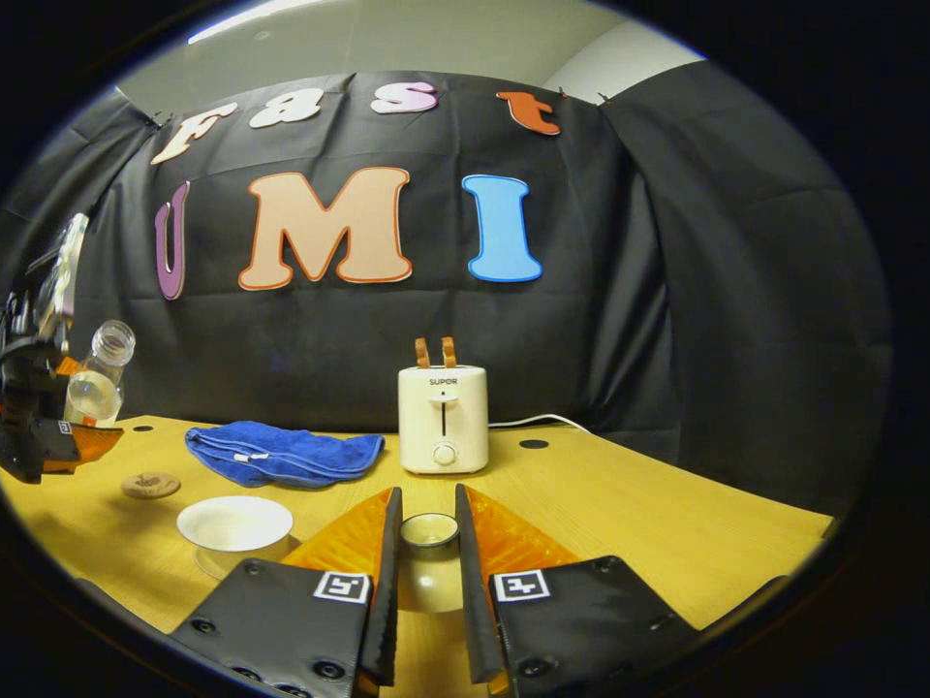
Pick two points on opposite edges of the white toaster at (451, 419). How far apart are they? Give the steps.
True size: about 13.5 cm
Edges: (398, 419), (487, 419)
Size in the image = 487 - 398 = 89 px
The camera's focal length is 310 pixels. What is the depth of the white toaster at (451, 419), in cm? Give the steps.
Distance = focal length * true size / size in the image = 310 * 13.5 / 89 = 47.0 cm
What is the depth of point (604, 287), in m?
0.684
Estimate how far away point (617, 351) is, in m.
0.674
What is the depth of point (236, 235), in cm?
59.7
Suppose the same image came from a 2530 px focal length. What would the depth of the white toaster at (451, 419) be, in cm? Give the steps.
Distance = focal length * true size / size in the image = 2530 * 13.5 / 89 = 383.8 cm
